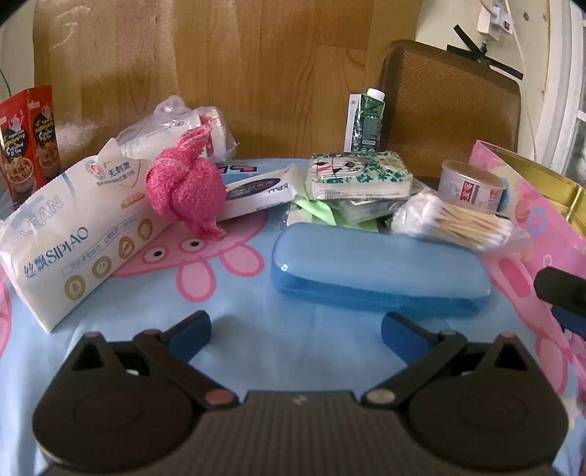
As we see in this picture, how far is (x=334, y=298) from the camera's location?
0.518 feet

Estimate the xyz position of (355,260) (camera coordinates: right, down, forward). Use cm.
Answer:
(3.1, 0.5, 14.9)

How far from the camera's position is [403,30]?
1.064 feet

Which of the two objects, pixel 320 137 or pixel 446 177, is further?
pixel 320 137

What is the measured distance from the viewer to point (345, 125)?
17.15 inches

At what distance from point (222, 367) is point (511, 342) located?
13.0 centimetres

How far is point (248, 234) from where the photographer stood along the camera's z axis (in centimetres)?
22.2

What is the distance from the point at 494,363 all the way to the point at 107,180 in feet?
0.80

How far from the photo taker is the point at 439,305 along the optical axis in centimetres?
14.6

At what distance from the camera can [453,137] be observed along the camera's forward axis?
0.42 meters

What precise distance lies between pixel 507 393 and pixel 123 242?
0.23 meters

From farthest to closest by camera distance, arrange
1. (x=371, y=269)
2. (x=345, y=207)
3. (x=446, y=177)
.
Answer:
(x=446, y=177), (x=345, y=207), (x=371, y=269)

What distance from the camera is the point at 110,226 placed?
15.8cm

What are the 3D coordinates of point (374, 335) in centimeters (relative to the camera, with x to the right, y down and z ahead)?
(4.3, 4.8, 14.8)

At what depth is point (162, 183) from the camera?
0.533 feet

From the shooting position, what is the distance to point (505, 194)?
255 mm

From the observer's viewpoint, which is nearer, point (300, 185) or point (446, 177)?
point (300, 185)

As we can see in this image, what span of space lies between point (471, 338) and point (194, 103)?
48.4 cm

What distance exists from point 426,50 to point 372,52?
10.3 centimetres

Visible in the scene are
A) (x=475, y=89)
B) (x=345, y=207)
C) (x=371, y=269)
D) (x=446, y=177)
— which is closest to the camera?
(x=371, y=269)

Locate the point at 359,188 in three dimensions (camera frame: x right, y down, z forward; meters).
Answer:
(0.045, -0.048, 0.199)

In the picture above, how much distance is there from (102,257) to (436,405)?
202 millimetres
